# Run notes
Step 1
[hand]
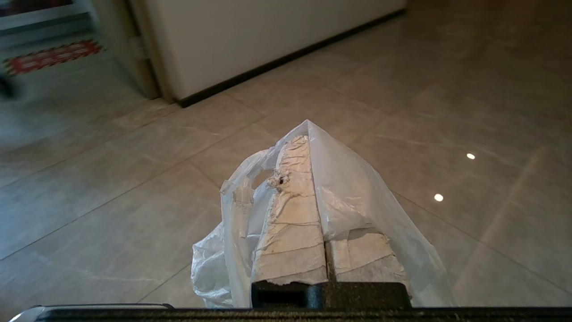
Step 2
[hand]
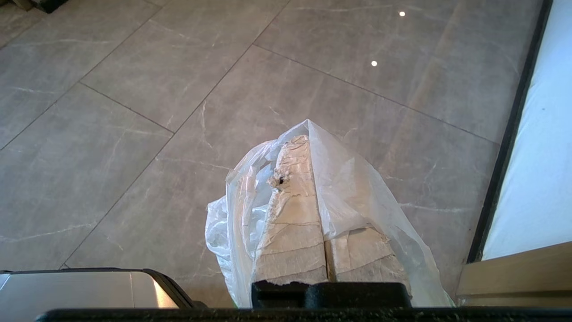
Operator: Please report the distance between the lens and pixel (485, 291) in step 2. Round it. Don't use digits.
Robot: Two feet.
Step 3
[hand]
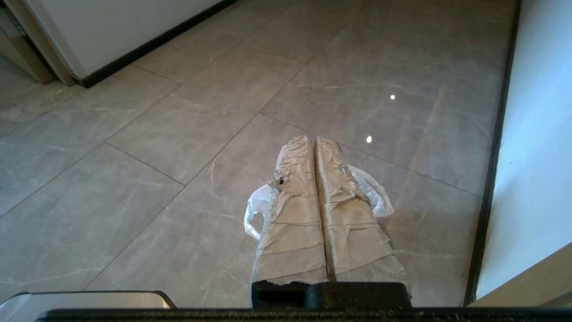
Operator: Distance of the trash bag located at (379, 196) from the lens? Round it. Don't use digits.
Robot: Two feet.
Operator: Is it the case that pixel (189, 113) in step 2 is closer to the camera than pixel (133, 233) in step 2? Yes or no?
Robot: No.
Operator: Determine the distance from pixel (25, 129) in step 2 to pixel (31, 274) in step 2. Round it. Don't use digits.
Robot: Two feet.
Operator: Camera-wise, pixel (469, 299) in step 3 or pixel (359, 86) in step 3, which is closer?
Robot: Pixel (469, 299) in step 3.
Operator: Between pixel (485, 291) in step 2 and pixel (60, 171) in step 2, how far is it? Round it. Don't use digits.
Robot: Three feet.
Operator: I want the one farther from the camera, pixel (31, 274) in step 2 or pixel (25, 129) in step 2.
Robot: Pixel (25, 129) in step 2.
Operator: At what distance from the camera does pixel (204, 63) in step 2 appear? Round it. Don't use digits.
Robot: Three feet.
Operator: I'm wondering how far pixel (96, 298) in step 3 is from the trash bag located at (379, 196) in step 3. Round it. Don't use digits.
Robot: Two feet.
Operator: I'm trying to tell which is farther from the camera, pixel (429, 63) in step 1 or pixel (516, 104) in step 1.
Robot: Pixel (429, 63) in step 1.
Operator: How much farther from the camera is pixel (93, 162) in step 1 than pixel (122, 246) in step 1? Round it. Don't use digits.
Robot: One foot.
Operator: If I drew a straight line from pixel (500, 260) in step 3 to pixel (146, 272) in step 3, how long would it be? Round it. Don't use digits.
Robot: Three feet.
